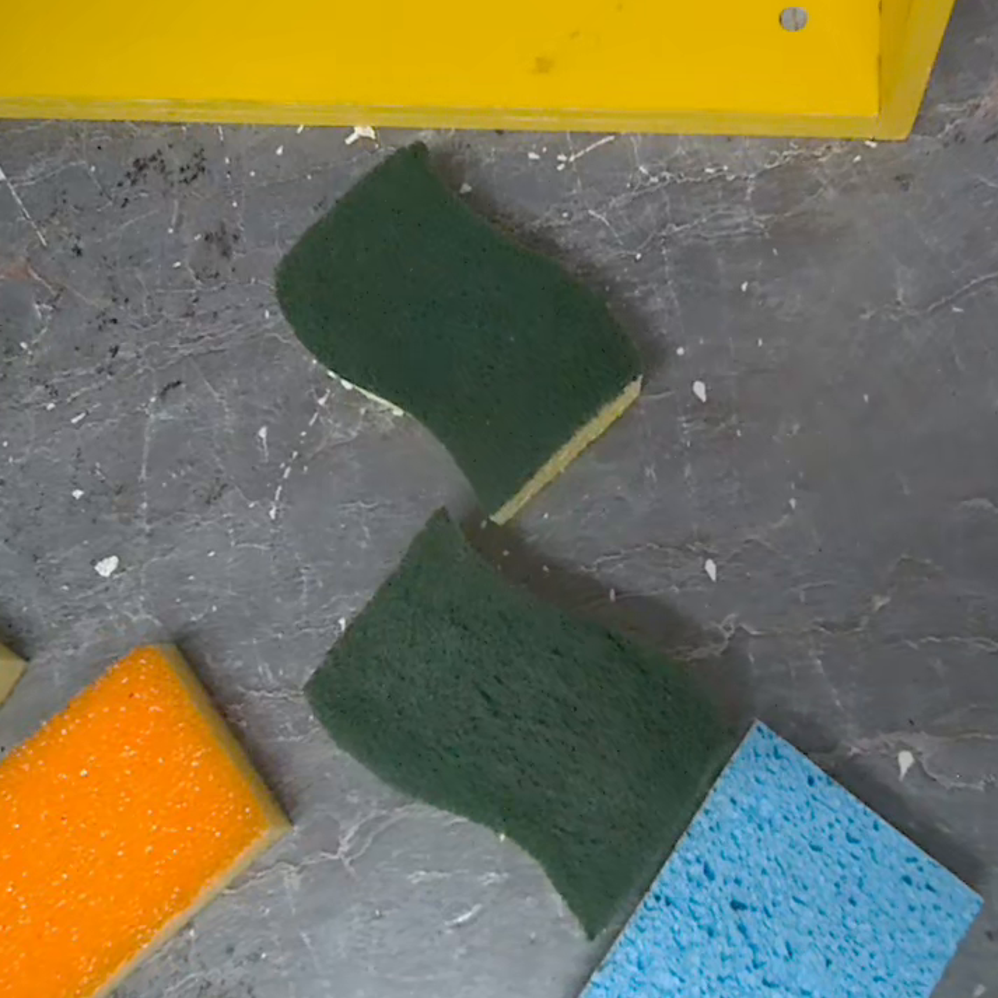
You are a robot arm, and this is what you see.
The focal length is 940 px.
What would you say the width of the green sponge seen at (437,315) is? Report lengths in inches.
2.5
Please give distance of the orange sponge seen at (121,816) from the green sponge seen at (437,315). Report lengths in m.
0.168
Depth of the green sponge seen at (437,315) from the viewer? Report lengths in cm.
30.0
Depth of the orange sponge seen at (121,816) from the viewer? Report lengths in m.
0.275
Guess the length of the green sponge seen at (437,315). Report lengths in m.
0.115
